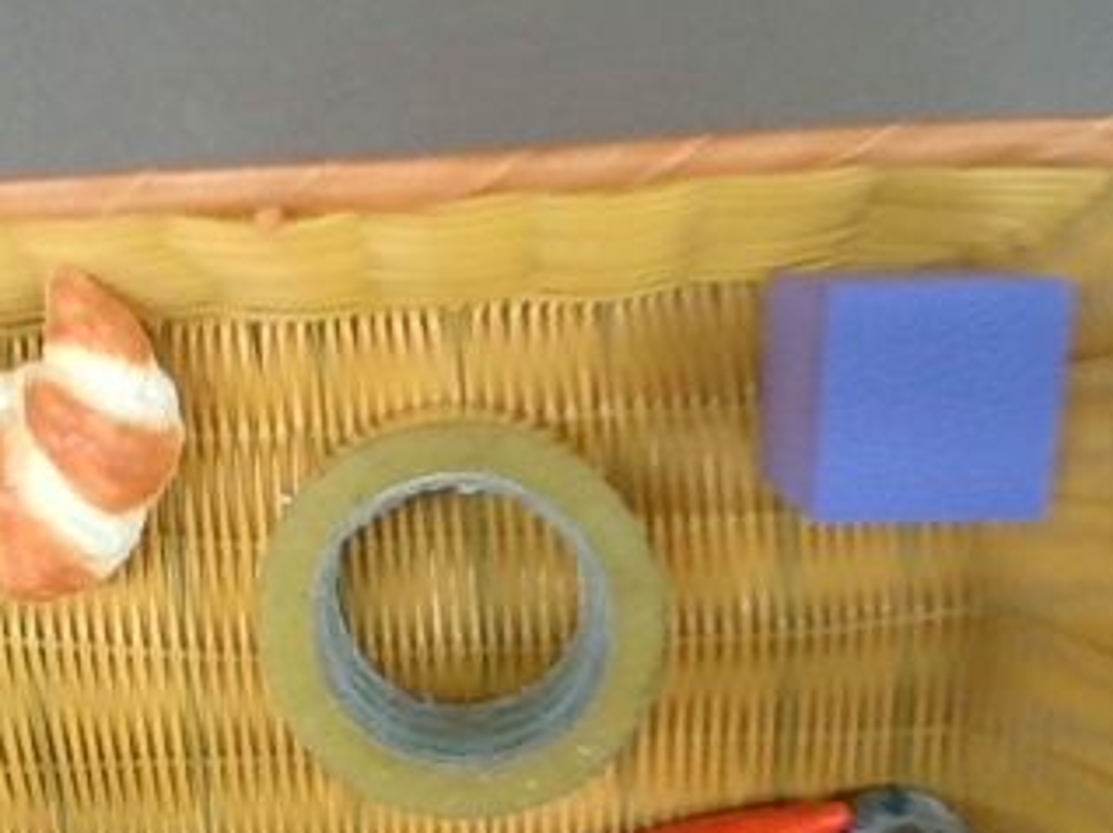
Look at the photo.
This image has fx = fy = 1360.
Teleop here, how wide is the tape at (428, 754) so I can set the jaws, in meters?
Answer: 0.109
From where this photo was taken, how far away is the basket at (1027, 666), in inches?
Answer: 15.8
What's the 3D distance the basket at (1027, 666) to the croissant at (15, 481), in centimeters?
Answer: 29.5
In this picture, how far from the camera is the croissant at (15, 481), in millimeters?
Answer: 360
